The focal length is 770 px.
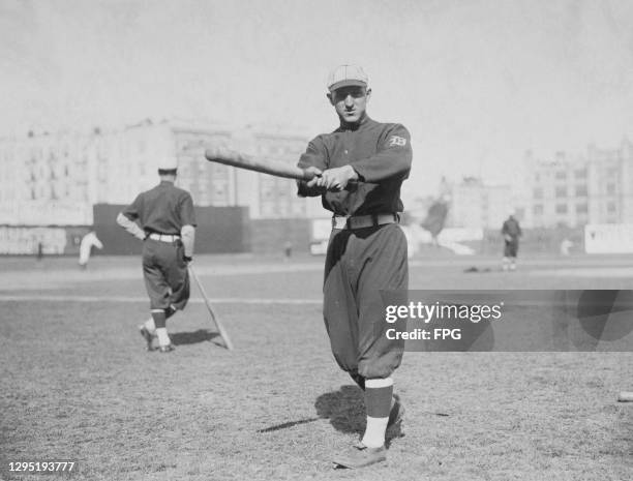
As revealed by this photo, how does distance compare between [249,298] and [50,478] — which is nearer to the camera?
[50,478]

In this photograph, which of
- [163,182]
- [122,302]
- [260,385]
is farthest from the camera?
[122,302]

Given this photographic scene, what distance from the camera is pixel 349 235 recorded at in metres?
4.22

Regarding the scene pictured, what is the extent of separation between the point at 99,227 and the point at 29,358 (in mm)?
40360

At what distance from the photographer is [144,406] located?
17.9 feet

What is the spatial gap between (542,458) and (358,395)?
198 centimetres

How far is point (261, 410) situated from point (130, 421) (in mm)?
877

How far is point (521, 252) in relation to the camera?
49.3 meters

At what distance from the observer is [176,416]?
201 inches

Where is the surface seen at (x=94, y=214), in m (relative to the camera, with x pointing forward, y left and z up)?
(46.84, 13.57, 1.58)

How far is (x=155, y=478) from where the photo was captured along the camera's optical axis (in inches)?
146

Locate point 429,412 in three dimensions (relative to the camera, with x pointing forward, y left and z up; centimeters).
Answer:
(518, -77, -116)

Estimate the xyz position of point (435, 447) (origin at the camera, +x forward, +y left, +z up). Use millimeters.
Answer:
(4254, -663, -1149)

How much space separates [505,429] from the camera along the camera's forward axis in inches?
183

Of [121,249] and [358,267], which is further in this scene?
[121,249]

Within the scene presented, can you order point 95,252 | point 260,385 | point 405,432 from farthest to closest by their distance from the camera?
1. point 95,252
2. point 260,385
3. point 405,432

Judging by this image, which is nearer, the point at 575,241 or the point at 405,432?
the point at 405,432

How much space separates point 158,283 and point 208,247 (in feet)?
142

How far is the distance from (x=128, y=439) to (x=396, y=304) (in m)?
1.79

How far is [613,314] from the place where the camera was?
11539 millimetres

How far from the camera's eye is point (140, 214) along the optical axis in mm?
8180

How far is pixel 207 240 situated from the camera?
168 feet

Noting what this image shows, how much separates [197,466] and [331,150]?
1838 mm
